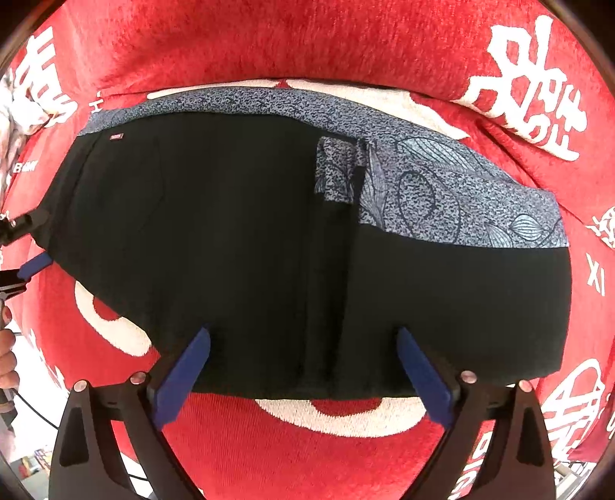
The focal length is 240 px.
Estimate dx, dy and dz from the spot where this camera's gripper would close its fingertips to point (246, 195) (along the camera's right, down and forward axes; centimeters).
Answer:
(-3.5, -7.5, 0.4)

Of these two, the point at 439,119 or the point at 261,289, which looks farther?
the point at 439,119

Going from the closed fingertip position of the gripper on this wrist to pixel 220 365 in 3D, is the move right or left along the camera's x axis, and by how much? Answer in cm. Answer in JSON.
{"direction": "left", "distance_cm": 4.6}

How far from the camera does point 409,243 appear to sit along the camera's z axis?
0.397 ft

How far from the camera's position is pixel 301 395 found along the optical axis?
0.111 metres

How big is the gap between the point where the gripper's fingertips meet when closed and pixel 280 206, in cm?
6.9

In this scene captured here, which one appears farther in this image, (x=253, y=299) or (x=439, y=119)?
(x=439, y=119)

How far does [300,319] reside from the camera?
119 millimetres

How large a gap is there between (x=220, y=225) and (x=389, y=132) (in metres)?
0.130

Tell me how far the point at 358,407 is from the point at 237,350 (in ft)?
0.291

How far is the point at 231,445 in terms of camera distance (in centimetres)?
12.4

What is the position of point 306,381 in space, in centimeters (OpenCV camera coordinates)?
(0.2, 6.2, 10.9)

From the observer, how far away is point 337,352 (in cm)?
10.9

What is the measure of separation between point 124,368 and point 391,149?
0.258 meters

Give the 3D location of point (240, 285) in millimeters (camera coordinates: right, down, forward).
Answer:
(-34, 14, 124)

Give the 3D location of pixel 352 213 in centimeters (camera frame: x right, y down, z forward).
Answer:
(2.7, -2.5, 12.2)

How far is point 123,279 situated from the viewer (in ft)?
0.422

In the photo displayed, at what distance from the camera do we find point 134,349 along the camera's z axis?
14.1cm

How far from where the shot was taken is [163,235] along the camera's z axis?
0.440 feet

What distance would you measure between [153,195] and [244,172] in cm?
7.2

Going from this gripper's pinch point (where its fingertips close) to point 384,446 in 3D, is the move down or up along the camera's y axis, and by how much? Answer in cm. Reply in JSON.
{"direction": "down", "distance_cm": 10.0}

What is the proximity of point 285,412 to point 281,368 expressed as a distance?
0.047 meters

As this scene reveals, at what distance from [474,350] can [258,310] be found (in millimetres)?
129

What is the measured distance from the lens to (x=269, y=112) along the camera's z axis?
0.464 feet
